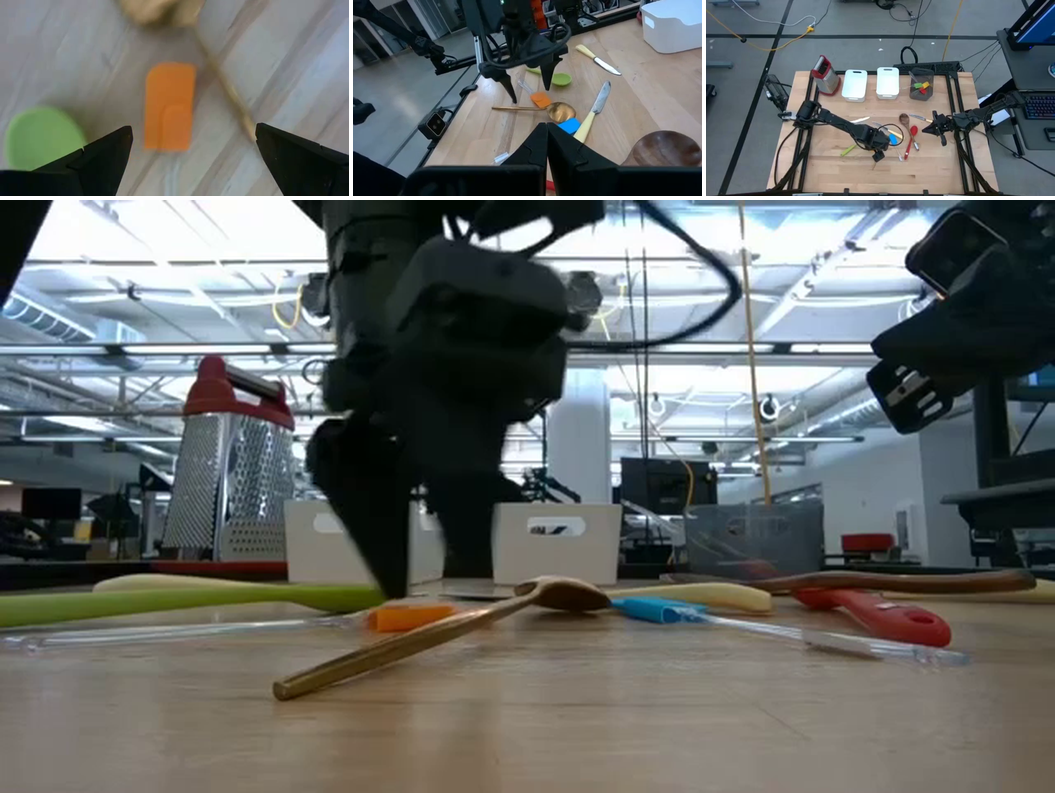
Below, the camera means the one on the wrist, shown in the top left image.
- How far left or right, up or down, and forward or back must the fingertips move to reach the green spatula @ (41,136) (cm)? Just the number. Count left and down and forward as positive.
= [8.9, 0.0, -0.8]
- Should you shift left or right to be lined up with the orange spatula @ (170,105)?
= left
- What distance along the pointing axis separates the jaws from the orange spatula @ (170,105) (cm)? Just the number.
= 1.2
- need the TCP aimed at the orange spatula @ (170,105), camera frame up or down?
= up
